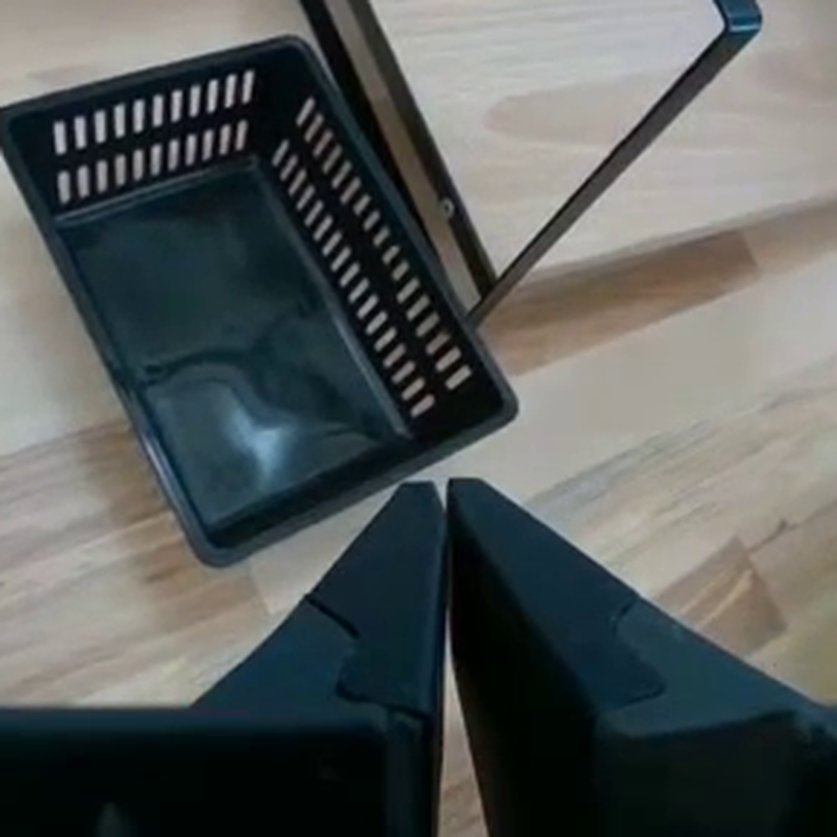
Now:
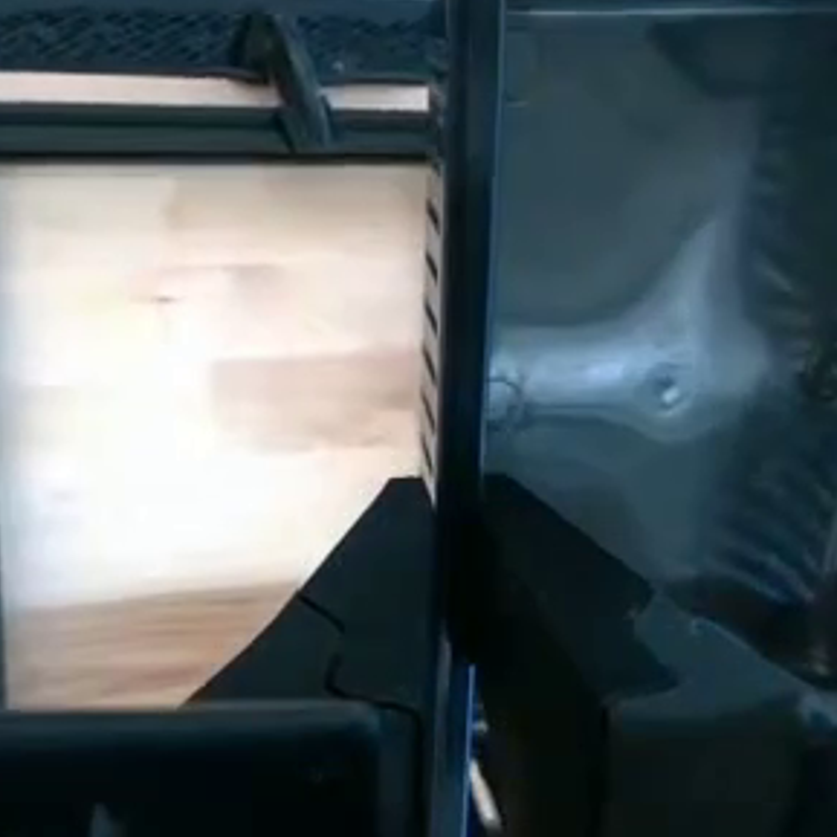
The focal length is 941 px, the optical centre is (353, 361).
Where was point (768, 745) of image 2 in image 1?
on the gripper
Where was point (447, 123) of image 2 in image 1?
moved
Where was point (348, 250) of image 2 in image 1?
[172, 34]
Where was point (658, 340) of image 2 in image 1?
out of view
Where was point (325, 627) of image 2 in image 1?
on the gripper
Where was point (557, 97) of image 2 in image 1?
out of view
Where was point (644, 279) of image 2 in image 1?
out of view
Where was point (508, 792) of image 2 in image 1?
on the gripper
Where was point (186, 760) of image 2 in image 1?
on the gripper
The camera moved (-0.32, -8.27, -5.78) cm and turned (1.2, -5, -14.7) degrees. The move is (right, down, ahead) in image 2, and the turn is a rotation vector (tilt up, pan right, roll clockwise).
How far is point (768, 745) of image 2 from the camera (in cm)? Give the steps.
In image 1: it moves with the camera, so can't triangulate
Depth by eye ≈ 3.9 cm
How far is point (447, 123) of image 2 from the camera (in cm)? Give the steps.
In image 1: it moved, so can't triangulate
Depth by eye ≈ 8.7 cm
